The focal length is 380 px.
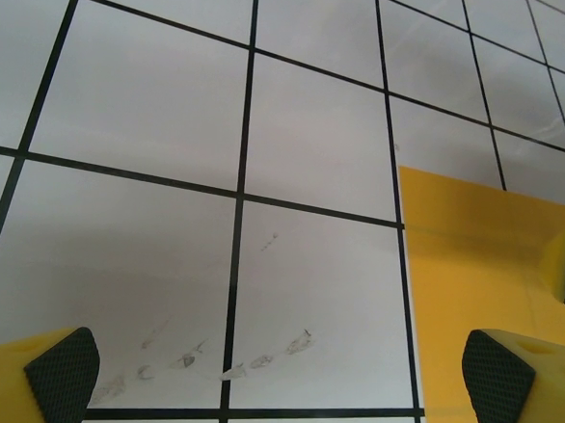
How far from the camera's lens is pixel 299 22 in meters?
0.258

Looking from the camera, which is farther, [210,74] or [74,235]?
[210,74]

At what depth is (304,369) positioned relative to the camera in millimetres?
178

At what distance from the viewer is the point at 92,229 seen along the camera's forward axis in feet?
0.534

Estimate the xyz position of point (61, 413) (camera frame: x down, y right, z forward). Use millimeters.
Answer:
(43, -47, 80)

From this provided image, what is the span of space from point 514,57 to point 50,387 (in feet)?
1.388

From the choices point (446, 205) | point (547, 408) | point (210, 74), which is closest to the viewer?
point (547, 408)

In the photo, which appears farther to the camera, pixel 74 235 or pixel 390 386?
pixel 390 386

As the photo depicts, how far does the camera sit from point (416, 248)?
0.753ft

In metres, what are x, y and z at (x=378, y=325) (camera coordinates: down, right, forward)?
(0.060, 0.050, 0.201)

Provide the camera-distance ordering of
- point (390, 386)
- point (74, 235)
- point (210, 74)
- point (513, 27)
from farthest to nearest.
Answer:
1. point (513, 27)
2. point (210, 74)
3. point (390, 386)
4. point (74, 235)

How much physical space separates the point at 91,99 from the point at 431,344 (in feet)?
0.716

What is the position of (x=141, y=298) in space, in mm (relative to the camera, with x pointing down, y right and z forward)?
(37, -60, 161)

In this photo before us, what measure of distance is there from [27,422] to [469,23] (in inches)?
16.08

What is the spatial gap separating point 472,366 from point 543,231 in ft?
0.794

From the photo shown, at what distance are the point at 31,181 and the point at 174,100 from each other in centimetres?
7.9

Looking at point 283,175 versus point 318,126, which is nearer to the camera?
point 283,175

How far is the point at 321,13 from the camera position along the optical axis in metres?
0.271

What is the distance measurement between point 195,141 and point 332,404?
14.5 cm

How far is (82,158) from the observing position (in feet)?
0.563

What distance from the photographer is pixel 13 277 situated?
0.478 ft

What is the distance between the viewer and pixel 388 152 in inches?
9.77

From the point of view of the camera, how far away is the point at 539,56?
0.374m
